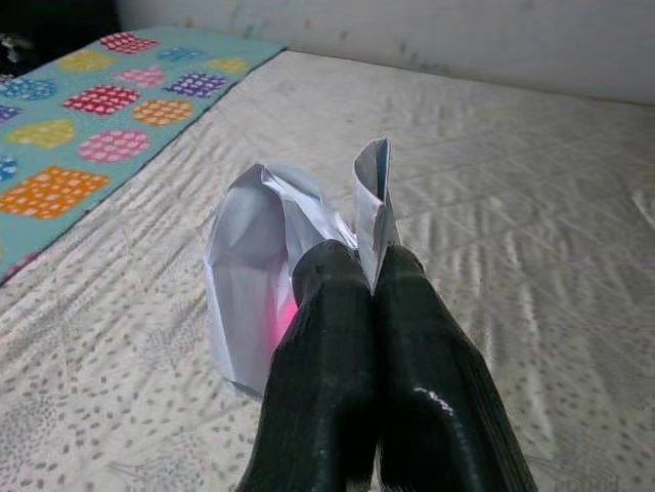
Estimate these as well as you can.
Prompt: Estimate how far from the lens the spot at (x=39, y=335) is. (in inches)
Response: 18 in

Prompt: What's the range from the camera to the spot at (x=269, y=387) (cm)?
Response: 6 cm

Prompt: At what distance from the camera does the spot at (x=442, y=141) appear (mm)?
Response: 880 mm

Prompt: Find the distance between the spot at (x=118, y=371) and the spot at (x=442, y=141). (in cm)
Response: 73 cm

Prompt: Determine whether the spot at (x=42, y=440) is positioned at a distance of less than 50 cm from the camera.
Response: Yes

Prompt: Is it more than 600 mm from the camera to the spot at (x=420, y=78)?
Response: Yes

